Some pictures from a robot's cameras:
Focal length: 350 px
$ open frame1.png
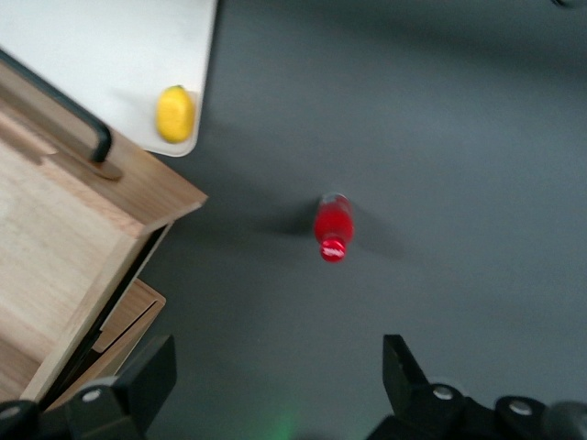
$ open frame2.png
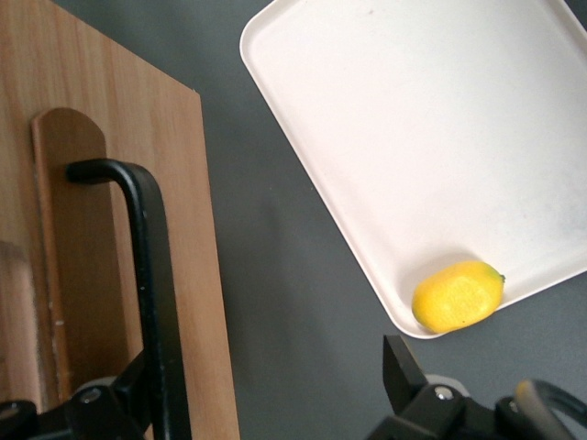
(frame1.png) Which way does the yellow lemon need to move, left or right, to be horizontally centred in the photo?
right
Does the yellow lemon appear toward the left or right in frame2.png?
right
